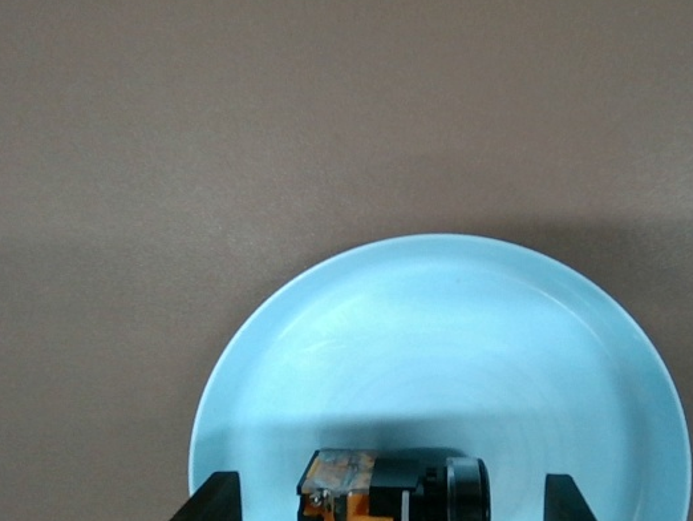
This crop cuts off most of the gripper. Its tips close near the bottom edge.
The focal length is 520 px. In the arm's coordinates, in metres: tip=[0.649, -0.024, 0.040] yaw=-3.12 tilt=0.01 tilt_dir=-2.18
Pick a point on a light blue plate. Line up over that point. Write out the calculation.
Light blue plate: at (469, 344)
Going straight down, the gripper lands at: (394, 486)
Gap right in the image ≈ 0.028 m
Gap up in the image ≈ 0.044 m
Image right, in the arm's axes = (cos(yaw), sin(yaw)) = (cos(-3.12), sin(-3.12)) = (-1.000, -0.022)
Image up, in the arm's axes = (-sin(yaw), cos(yaw)) = (0.022, -1.000)
Move = gap right · image right + gap up · image up = 0.028 · (-1.000, -0.022) + 0.044 · (0.022, -1.000) = (-0.027, -0.045) m
Target = tip + move = (0.649, -0.024) + (-0.027, -0.045) = (0.622, -0.069) m
Distance to move = √((-0.027)² + (-0.045)²) = 0.052 m
Lined up before moving (within 0.02 m)? 0.052 ≥ 0.02, so no
